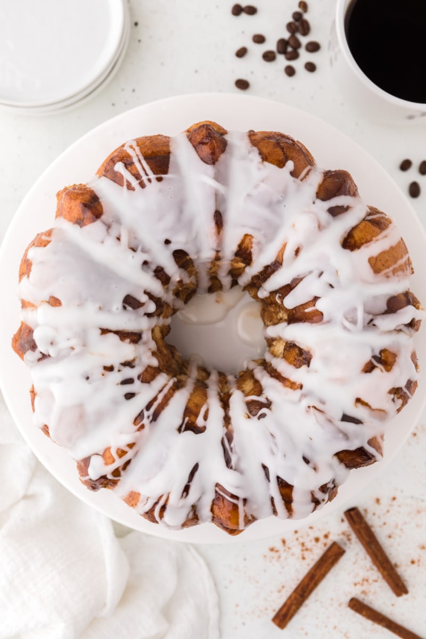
Q: Is the caramelized dough piece near (149, 155) more than 0.32 m from where the picture was taken? True or false?
A: true
Q: Is the cinnamon stick near (308, 584) more than 0.4 m from where the picture was taken? True or false?
A: true
Q: Is pixel (222, 39) more than 2 m from where the picture was taken? True or false?
A: false
Q: Is pixel (382, 80) more than 0.4 m from where the picture was taken? True or false?
A: true
Q: Is pixel (98, 290) more than 0.3 m from where the picture was taken? True or false?
A: true
